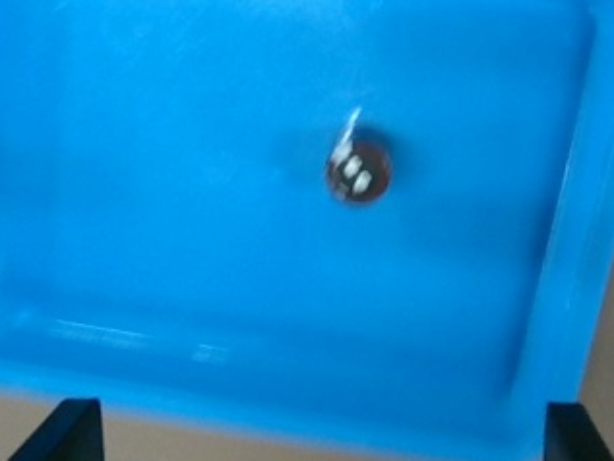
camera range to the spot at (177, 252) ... 40 centimetres
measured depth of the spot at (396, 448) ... 40 centimetres
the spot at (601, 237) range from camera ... 35 centimetres
